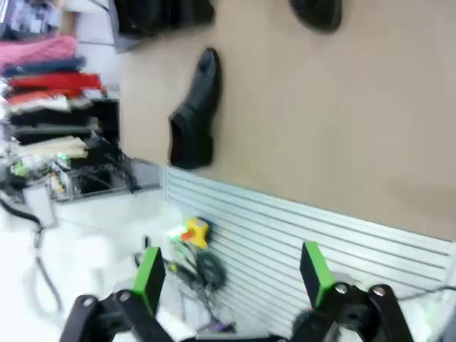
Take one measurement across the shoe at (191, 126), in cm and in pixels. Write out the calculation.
Physical size ≈ 25.7 cm
Opposite edges: (186, 169), (202, 54)
Apparent size = √((202 - 186)² + (169 - 54)²) = 116 px
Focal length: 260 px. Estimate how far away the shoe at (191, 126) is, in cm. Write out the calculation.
Distance = focal length · physical size / apparent size = 260 · 25.7 / 116 = 57.6 cm
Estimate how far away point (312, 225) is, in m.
0.592
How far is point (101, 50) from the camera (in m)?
3.515
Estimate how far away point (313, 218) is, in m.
0.588
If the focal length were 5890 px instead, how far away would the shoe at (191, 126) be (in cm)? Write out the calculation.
Distance = focal length · physical size / apparent size = 5890 · 25.7 / 116 = 1304.9 cm
